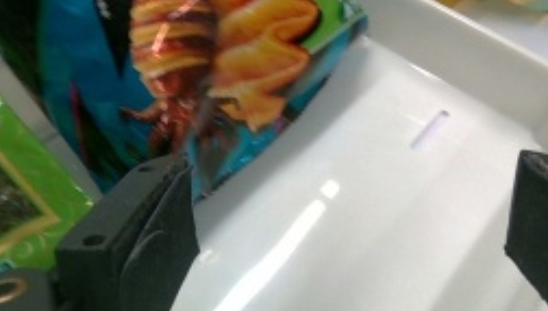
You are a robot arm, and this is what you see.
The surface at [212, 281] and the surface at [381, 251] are 6.6 cm apart.
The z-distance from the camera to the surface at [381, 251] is 18.3 cm.
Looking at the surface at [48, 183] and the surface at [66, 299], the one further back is the surface at [48, 183].
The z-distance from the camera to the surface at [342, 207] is 19.4 cm.
